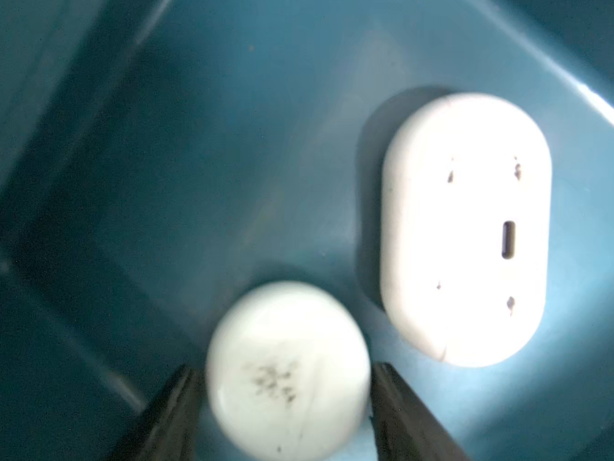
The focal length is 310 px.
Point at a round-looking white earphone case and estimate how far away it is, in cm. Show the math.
Position in the image: (288, 370)
Edges: (204, 371), (370, 376)
Apparent span = √((370 - 204)² + (376 - 371)²) = 166 px
Physical span ≈ 4.7 cm
Depth = focal length · physical span / apparent span = 310 · 4.7 / 166 = 8.8 cm
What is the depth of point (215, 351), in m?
0.091
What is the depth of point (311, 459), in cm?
8.4
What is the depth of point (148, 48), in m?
0.112
